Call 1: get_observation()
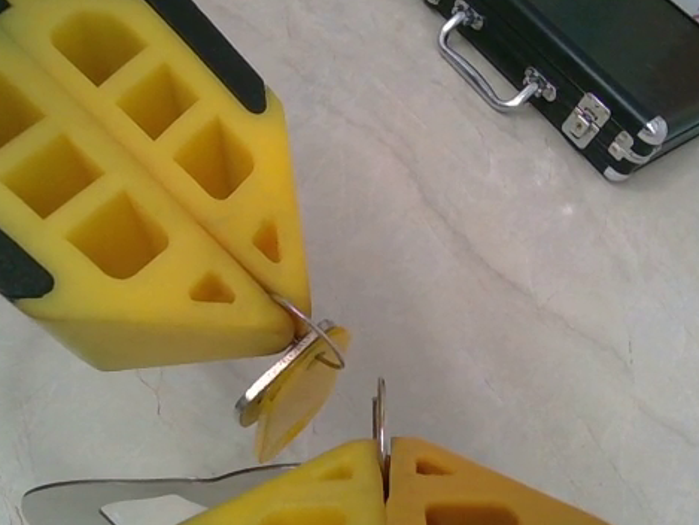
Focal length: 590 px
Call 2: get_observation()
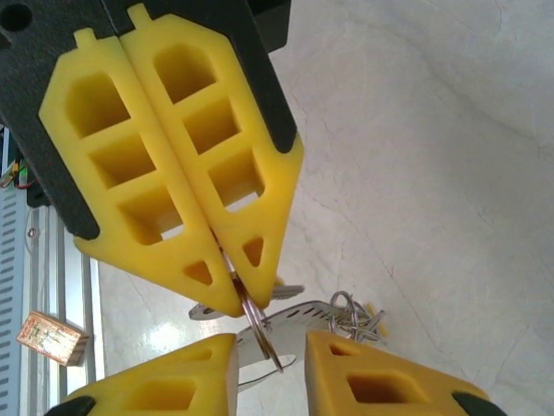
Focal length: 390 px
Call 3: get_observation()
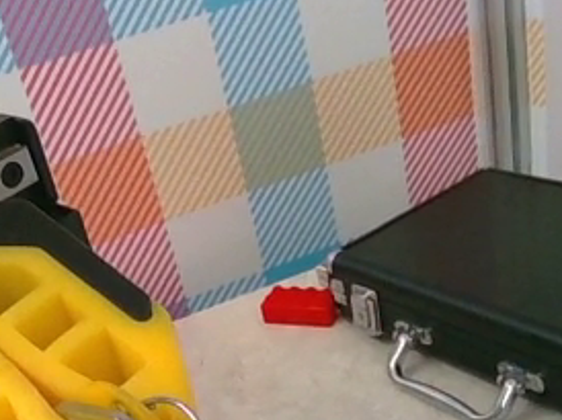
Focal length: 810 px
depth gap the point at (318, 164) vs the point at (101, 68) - 12 cm
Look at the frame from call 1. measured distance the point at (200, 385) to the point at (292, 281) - 22 cm
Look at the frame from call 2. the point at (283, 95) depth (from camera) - 8 cm
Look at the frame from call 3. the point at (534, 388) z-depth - 53 cm
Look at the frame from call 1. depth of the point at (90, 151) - 9 cm
